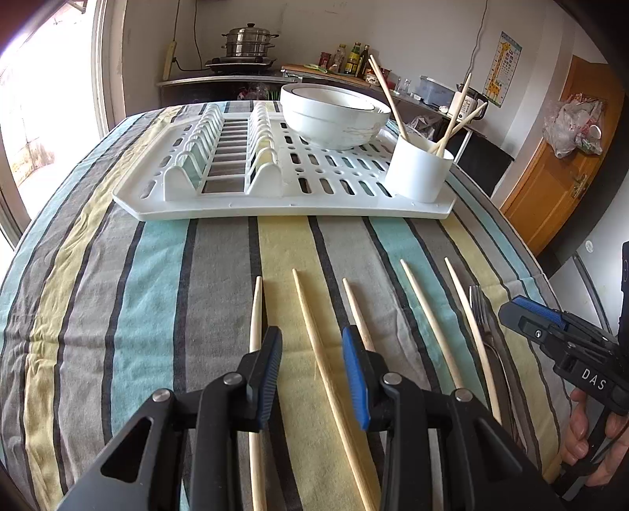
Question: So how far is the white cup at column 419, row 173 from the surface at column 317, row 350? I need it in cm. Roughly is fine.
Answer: 20

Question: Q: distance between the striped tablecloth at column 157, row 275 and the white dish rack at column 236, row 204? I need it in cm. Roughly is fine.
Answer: 8

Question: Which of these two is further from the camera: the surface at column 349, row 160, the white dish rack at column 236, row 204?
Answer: surface at column 349, row 160

